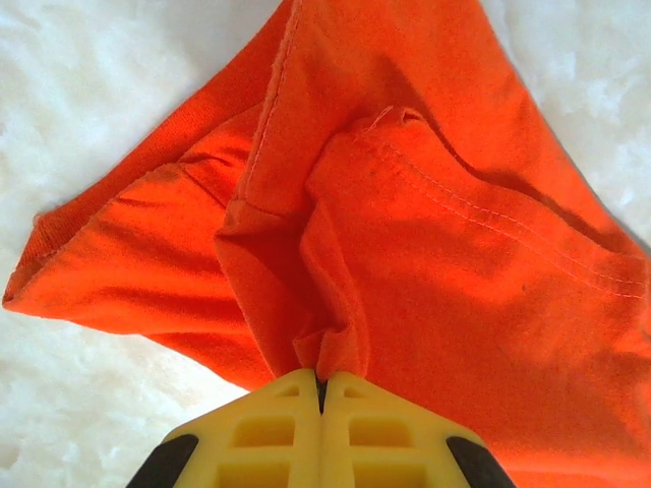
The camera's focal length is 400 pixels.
* **the cloth at column 408, row 254 z distance from camera:** 0.18 m
* **viewer distance to the spot at pixel column 588, row 352:** 0.21 m
* **nearer item, the spot at pixel column 161, row 428 vs the spot at pixel column 482, row 20:** The spot at pixel column 482, row 20
* **greater camera distance (the spot at pixel column 187, row 375, the spot at pixel column 37, row 223):** The spot at pixel column 187, row 375
* **distance between the cloth at column 408, row 254 and the spot at pixel column 482, row 20:** 0.10 m
* **sensor-to-spot at pixel column 212, row 155 distance:** 0.15 m
* **distance from camera to the spot at pixel column 302, row 229:** 0.16 m
